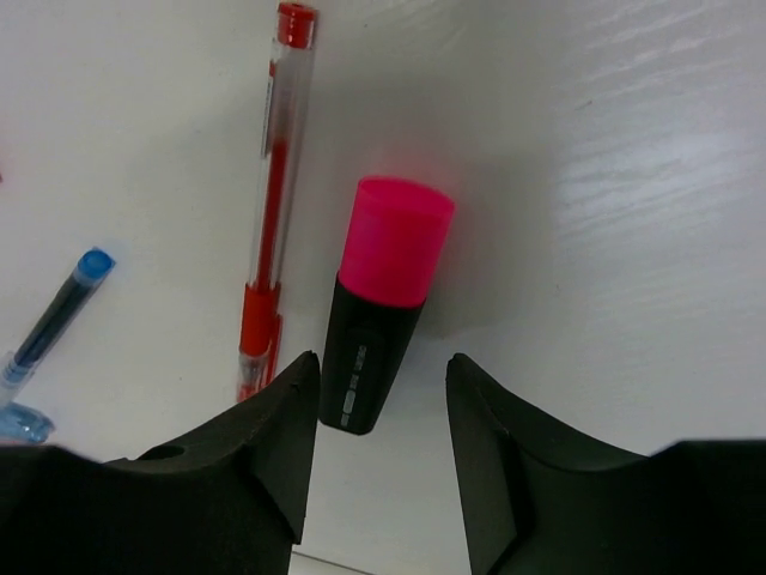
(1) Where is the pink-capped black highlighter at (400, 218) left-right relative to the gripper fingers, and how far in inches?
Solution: Roughly 0.2 inches to the right.
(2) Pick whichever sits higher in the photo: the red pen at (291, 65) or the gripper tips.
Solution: The red pen at (291, 65) is higher in the photo.
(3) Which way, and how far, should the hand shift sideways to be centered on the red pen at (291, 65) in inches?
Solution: About 0.9 inches to the left.
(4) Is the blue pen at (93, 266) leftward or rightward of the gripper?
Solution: For the blue pen at (93, 266), it's left.
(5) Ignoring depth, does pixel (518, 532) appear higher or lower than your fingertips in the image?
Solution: In the image, pixel (518, 532) appears lower than the fingertips.
